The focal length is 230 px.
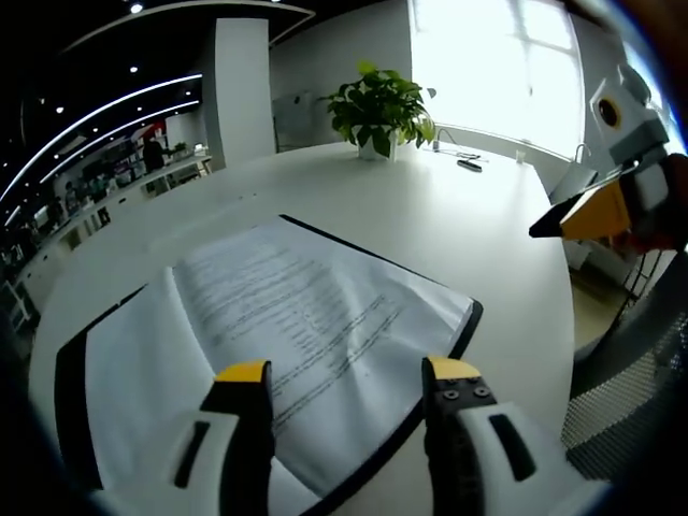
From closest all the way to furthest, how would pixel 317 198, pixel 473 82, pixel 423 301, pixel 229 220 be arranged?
1. pixel 423 301
2. pixel 229 220
3. pixel 317 198
4. pixel 473 82

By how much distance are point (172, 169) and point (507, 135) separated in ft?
10.761

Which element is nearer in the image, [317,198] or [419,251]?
[419,251]

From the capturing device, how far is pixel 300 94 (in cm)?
254.2

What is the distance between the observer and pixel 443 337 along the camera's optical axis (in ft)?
0.480

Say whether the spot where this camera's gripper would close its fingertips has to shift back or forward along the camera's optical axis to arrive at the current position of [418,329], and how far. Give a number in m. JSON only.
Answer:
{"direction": "forward", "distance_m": 0.039}

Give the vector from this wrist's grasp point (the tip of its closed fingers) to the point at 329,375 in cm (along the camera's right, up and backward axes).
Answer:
(-1.4, -1.7, -1.4)

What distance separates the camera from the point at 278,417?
0.344 ft

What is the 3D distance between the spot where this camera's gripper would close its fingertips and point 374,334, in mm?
42

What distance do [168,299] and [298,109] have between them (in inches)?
131.69

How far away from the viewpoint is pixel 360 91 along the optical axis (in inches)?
23.56

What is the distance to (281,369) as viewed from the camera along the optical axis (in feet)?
0.437

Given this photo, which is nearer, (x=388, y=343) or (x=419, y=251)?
(x=388, y=343)

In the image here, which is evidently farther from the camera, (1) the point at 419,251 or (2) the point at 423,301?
(1) the point at 419,251

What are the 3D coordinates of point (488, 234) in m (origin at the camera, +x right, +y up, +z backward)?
(0.214, 0.034, -0.292)

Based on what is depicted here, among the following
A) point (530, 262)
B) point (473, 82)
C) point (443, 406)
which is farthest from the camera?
point (473, 82)

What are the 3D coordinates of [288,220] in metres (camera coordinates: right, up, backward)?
(-0.090, 0.056, -0.340)

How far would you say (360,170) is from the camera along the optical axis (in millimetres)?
609

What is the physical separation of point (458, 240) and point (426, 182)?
0.279 m

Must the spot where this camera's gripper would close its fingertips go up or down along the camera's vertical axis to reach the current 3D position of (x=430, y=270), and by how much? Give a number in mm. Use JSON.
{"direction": "up", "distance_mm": 45}

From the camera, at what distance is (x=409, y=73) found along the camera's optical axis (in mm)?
1730

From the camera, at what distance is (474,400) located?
6.2cm

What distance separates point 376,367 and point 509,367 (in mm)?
108

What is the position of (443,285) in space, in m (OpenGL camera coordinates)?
(0.097, -0.028, -0.211)

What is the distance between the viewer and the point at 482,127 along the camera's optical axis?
5.235 ft

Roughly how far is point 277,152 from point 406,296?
3.761m

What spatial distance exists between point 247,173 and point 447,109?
204.5 cm
